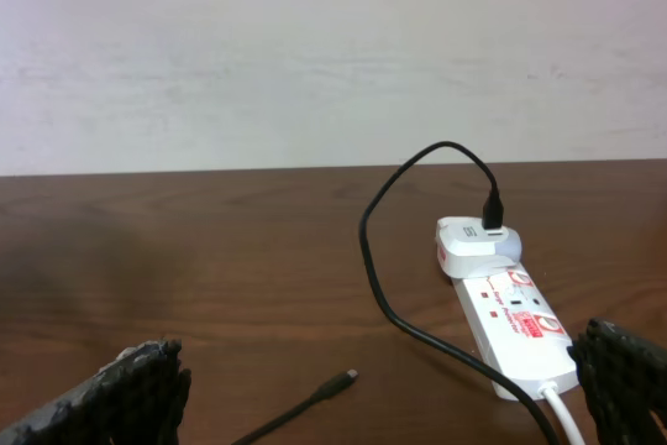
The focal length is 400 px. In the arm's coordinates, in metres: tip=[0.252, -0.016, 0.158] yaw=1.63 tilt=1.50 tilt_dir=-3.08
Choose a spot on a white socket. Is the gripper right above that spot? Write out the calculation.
White socket: pixel (516, 324)
Where the gripper would land: below the image
Error right in the image ≈ 0.111 m
Error up in the image ≈ 0.157 m
Image right, in the arm's axes = (cos(yaw), sin(yaw)) = (cos(1.63), sin(1.63)) = (-0.059, 0.998)
Image up, in the arm's axes = (-sin(yaw), cos(yaw)) = (-0.998, -0.059)
Move = error right * image right + error up * image up = 0.111 * (-0.059, 0.998) + 0.157 * (-0.998, -0.059) = (-0.163, 0.102) m
Target = tip + move = (0.252, -0.016) + (-0.163, 0.102) = (0.089, 0.086) m
Length of the move = sqrt((-0.163)^2 + 0.102^2) = 0.192 m
Lined up (within 0.02 m)? 0.192 >= 0.02, so no
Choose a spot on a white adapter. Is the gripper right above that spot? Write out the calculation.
White adapter: pixel (476, 245)
Where the gripper would land: below the image
Error right in the image ≈ 0.094 m
Error up in the image ≈ 0.228 m
Image right, in the arm's axes = (cos(yaw), sin(yaw)) = (cos(1.63), sin(1.63)) = (-0.059, 0.998)
Image up, in the arm's axes = (-sin(yaw), cos(yaw)) = (-0.998, -0.059)
Move = error right * image right + error up * image up = 0.094 * (-0.059, 0.998) + 0.228 * (-0.998, -0.059) = (-0.233, 0.080) m
Target = tip + move = (0.252, -0.016) + (-0.233, 0.080) = (0.019, 0.064) m
Length of the move = sqrt((-0.233)^2 + 0.080^2) = 0.246 m
Lined up (within 0.02 m)? 0.246 >= 0.02, so no
